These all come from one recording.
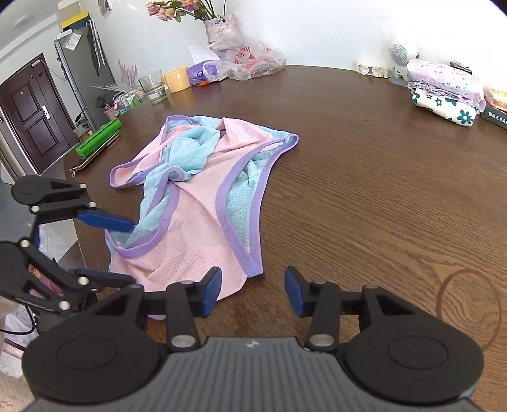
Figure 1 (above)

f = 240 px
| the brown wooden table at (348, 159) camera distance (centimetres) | 27.5 |
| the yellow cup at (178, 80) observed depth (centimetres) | 70.8 |
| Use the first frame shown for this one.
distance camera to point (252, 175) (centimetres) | 27.3 |
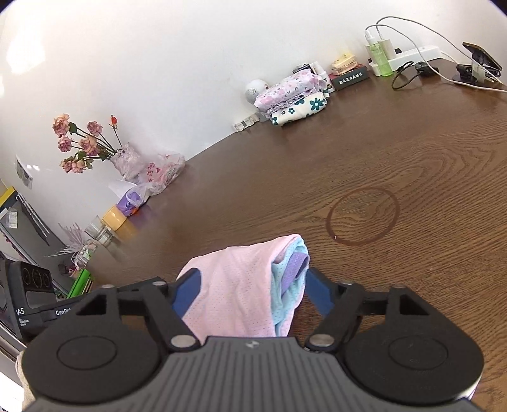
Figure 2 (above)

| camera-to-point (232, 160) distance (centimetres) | 58.0 |
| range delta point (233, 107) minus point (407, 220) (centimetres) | 59.1 |
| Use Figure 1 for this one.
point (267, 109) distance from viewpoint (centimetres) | 42.9 |
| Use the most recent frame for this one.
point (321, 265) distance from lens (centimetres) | 20.3 |
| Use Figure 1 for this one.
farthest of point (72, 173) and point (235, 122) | point (72, 173) |
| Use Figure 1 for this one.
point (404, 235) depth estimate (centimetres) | 18.5 |
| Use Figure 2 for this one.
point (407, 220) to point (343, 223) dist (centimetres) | 6.6 |
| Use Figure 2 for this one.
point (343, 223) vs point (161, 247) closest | point (343, 223) |
